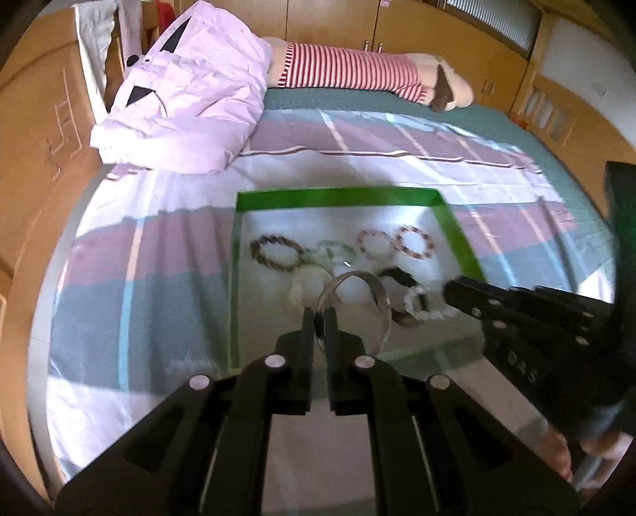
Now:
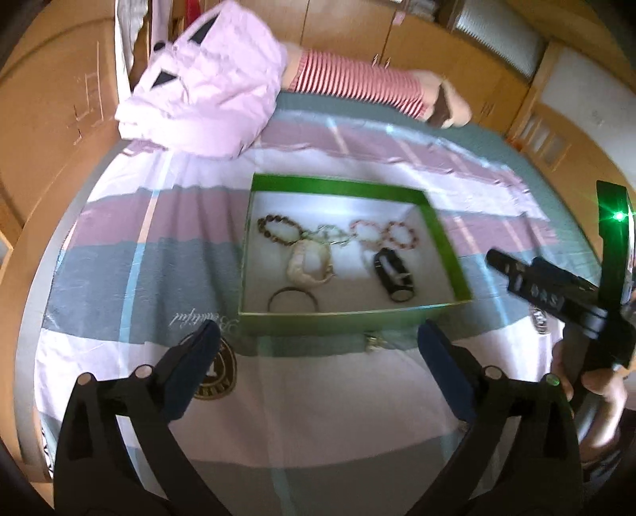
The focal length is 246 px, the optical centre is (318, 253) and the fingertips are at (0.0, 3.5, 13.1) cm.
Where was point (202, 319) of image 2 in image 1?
[197, 364]
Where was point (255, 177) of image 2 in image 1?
[240, 196]
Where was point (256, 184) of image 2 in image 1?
[243, 204]
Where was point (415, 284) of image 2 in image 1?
[433, 302]
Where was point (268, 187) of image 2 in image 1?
[257, 205]
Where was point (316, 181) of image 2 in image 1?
[312, 191]
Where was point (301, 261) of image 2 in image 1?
[298, 294]
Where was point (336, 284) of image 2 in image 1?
[342, 313]
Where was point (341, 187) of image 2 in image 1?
[341, 195]
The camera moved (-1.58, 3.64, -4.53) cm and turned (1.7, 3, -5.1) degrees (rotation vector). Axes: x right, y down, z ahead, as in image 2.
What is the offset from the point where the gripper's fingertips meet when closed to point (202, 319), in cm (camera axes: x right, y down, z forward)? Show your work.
Match in image 1: (197, 364)
Lens distortion: too large to triangulate
Depth by eye ≈ 25.8 cm
Right of the camera ≈ -13.5 cm
Down from the camera ≈ 7.8 cm
From the fingertips = (right, down, depth) - fingertips = (-13.5, 7.8, 25.8) - (0.0, 3.5, 13.1) = (-13.5, 4.3, 12.7) cm
Between the fingers? no
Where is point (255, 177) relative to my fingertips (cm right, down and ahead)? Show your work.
Match in image 1: (240, 196)
Lens distortion: small
Corrected for the turn = (240, 196) rotated by (-1.7, -3, 5.1) degrees = (231, 195)
Shift in x = 231 - 255 = -24 px
Pixels from centre = 231 - 318 = -87 px
Depth = (focal length * move right - pixels from centre * move ahead) / shift = (246 * (-1.58) - (-87) * (-4.53)) / (-24) = (-388.68 - 394.11) / (-24) = -782.79 / (-24) = 32.6 cm
Right of the camera ≈ -8.8 cm
Down from the camera ≈ -10.7 cm
From the fingertips = (right, down, depth) - fingertips = (-8.8, -10.7, 32.6) - (0.0, 3.5, 13.1) = (-8.8, -14.2, 19.5) cm
Between the fingers? no
